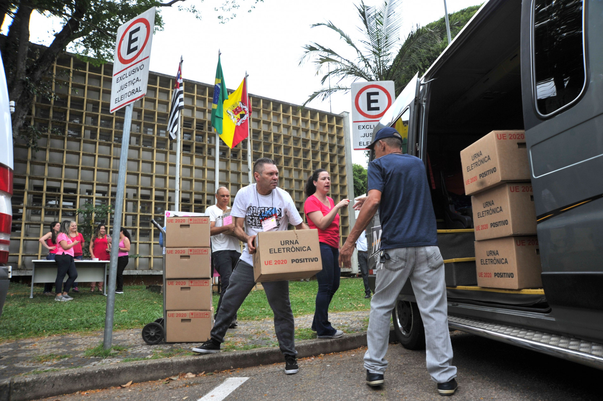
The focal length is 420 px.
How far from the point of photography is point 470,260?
3.65 meters

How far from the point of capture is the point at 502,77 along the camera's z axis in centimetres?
463

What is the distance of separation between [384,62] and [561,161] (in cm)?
1197

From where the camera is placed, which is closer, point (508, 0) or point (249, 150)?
point (508, 0)

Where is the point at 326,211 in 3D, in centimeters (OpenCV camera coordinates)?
(27, 12, 456)

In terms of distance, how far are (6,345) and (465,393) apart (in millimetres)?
4568

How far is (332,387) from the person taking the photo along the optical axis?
3004 millimetres

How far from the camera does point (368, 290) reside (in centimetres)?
885

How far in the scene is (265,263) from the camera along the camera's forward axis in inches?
125

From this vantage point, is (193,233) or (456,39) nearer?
(456,39)

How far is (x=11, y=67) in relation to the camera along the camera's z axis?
10148 mm

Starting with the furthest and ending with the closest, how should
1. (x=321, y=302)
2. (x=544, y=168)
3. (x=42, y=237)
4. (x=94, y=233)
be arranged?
(x=94, y=233), (x=42, y=237), (x=321, y=302), (x=544, y=168)

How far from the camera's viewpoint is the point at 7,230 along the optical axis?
2.72 m

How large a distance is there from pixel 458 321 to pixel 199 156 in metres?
12.2

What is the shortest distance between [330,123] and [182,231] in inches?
542

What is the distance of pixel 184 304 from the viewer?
171 inches

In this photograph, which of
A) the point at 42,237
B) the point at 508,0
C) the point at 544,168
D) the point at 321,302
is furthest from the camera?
the point at 42,237

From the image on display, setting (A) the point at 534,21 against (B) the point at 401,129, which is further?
(B) the point at 401,129

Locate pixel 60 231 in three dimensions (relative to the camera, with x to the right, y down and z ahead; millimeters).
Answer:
(-5230, 670, 9062)

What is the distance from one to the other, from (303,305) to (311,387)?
15.1ft

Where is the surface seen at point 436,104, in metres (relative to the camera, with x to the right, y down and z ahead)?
(1.67, -1.20, 5.18)

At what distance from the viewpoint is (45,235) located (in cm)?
934

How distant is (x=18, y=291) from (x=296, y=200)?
9.18 meters
